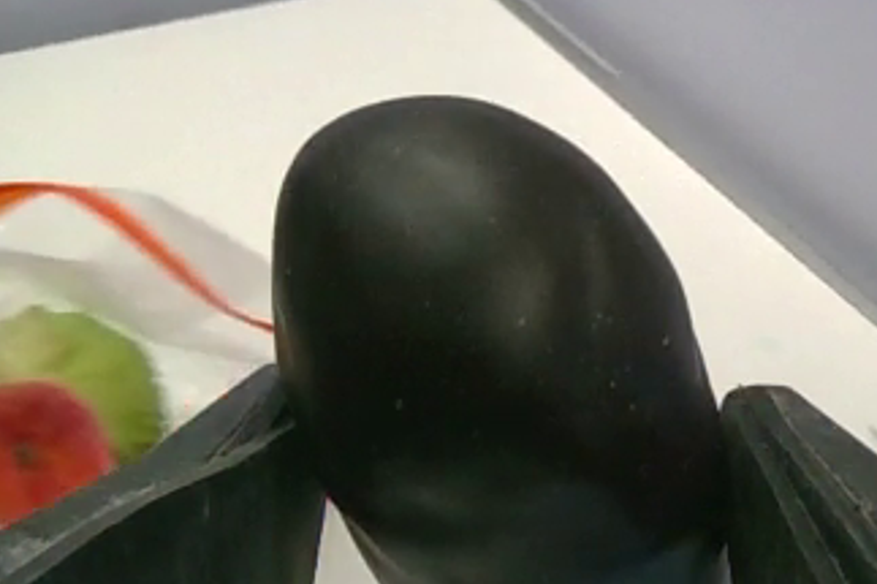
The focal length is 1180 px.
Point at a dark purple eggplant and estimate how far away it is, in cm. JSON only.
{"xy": [484, 343], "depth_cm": 10.8}
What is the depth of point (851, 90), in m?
0.744
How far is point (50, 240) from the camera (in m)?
0.651
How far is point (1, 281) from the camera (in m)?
0.612
